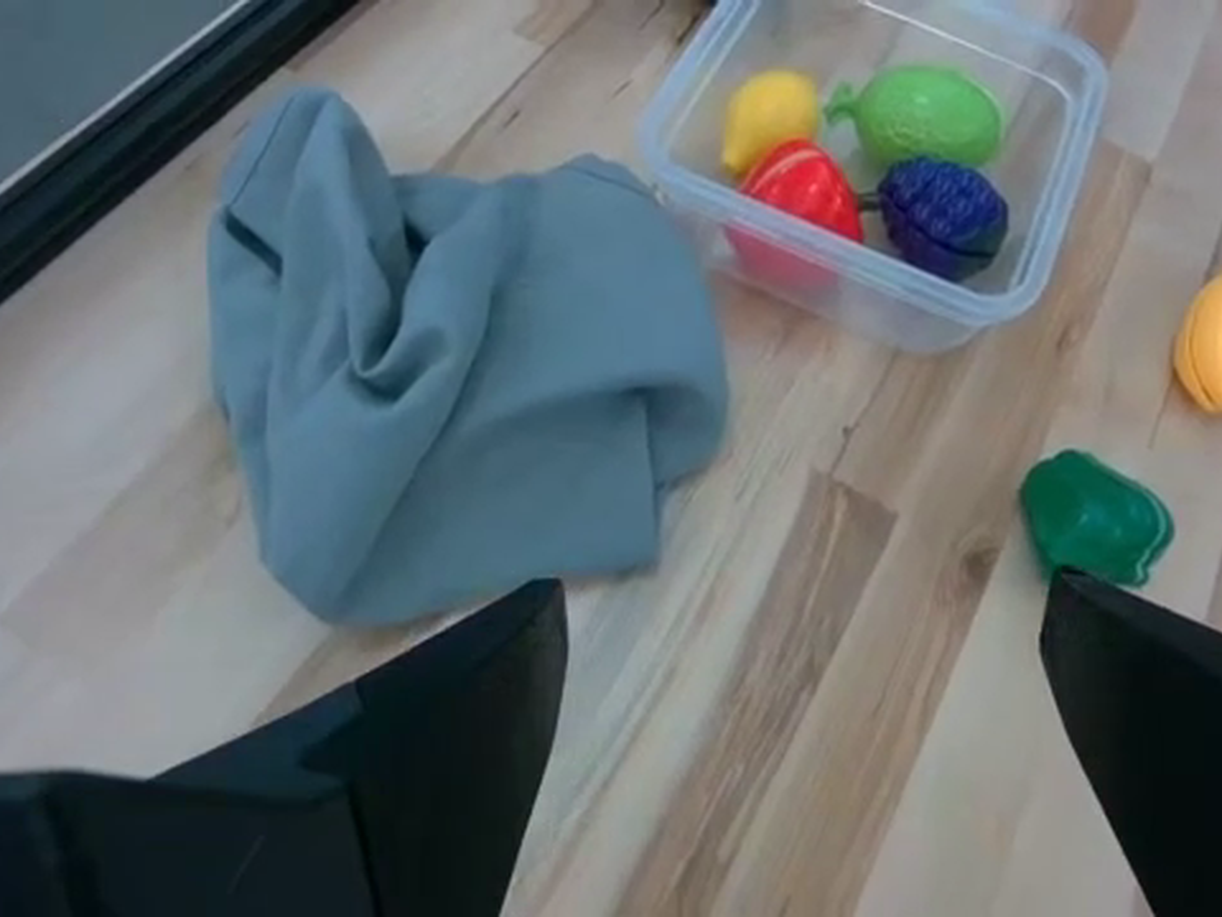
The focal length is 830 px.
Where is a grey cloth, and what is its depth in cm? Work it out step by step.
Pixel: (469, 368)
Opposite edges: (217, 386), (701, 275)
Span in the image = √((701 − 217)² + (386 − 275)²) = 497 px
Physical span ≈ 18.4 cm
Depth = focal length × physical span ÷ span in the image = 830 × 18.4 ÷ 497 = 30.7 cm
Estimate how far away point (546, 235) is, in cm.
32.7
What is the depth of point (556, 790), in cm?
28.2
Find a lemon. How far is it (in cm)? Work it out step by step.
Pixel: (770, 110)
Opposite edges: (724, 138), (816, 89)
Span in the image = √((816 − 724)² + (138 − 89)²) = 104 px
Physical span ≈ 4.8 cm
Depth = focal length × physical span ÷ span in the image = 830 × 4.8 ÷ 104 = 38.3 cm
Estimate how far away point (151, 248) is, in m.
0.347
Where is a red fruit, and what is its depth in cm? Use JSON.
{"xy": [798, 182], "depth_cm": 33.8}
